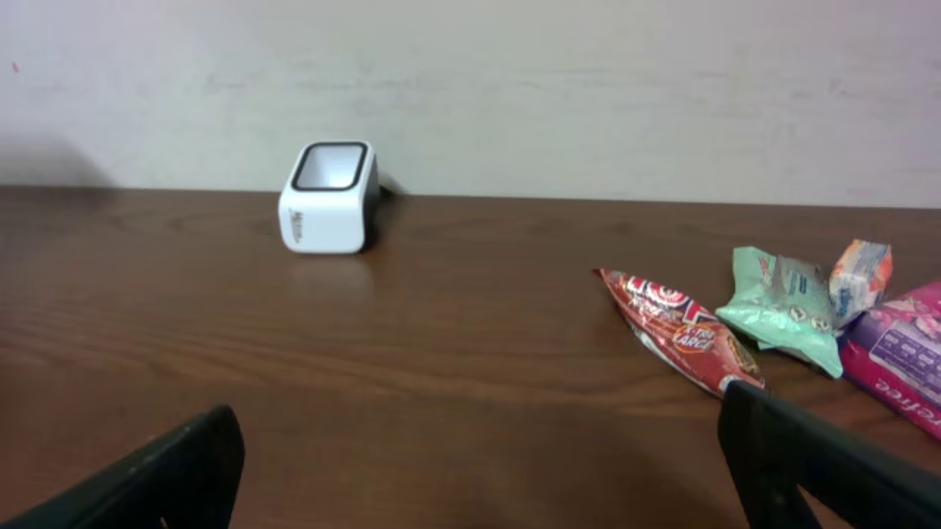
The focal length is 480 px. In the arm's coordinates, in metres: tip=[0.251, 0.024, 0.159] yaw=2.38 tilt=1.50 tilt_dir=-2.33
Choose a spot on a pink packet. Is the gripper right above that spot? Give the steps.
Pink packet: at (890, 353)
Going straight down, the gripper lands: below the image
Gap right in the image ≈ 0.264 m
Gap up in the image ≈ 0.168 m
Image right, in the arm's axes = (cos(yaw), sin(yaw)) = (cos(2.38), sin(2.38)) = (-0.724, 0.690)
Image up, in the arm's axes = (-sin(yaw), cos(yaw)) = (-0.690, -0.724)
Move = gap right * image right + gap up * image up = 0.264 * (-0.724, 0.690) + 0.168 * (-0.690, -0.724) = (-0.307, 0.061) m
Target = tip + move = (0.251, 0.024) + (-0.307, 0.061) = (-0.056, 0.085) m
Length of the move = sqrt((-0.307)^2 + 0.061^2) = 0.313 m
Lined up (within 0.02 m)? 0.313 >= 0.02, so no
